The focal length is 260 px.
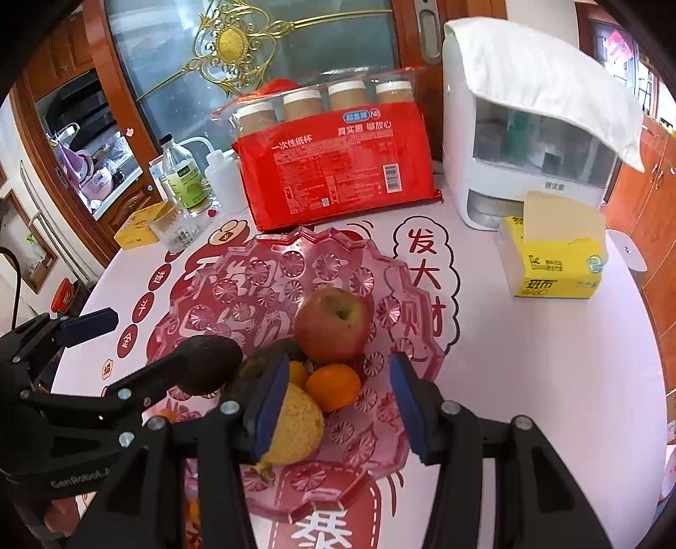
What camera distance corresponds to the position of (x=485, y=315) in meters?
0.25

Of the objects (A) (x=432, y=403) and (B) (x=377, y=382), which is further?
(B) (x=377, y=382)

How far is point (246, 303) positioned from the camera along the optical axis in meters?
0.29

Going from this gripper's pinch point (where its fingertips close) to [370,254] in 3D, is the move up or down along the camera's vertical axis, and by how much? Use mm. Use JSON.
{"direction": "up", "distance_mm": 71}

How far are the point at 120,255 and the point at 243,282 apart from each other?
51.7 centimetres

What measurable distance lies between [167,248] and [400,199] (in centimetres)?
43.7

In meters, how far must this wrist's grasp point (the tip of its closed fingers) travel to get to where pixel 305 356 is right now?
0.11

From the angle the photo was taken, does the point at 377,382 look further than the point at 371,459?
Yes

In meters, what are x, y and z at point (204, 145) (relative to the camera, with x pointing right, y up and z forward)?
(-0.288, 0.310, 0.432)

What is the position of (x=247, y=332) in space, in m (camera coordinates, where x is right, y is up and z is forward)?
(-0.108, -0.049, 0.288)

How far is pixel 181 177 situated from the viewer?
1.381 ft

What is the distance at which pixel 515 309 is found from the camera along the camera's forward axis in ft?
0.81

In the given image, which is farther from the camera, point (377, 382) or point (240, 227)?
point (240, 227)

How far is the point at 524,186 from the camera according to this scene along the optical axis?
0.23 metres

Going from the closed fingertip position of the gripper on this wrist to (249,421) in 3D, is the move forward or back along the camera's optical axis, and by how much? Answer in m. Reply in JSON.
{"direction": "back", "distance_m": 0.057}

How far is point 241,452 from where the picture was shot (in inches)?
2.47

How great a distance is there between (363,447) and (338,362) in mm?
74

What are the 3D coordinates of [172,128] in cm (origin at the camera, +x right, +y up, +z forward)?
(-40.4, 39.4, 43.4)

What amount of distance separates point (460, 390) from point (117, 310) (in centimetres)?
57.2

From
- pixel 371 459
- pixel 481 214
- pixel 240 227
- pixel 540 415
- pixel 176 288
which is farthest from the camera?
pixel 240 227

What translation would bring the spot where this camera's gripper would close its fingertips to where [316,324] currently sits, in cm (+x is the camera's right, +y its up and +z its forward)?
(-2.0, 0.9, 8.0)

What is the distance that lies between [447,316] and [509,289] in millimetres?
93

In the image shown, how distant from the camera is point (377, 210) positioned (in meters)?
0.39

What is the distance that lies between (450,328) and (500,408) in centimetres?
10.1

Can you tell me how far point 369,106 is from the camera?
27.5cm

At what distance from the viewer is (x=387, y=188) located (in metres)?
0.34

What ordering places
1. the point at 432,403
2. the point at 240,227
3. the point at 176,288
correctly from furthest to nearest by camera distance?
the point at 240,227
the point at 176,288
the point at 432,403
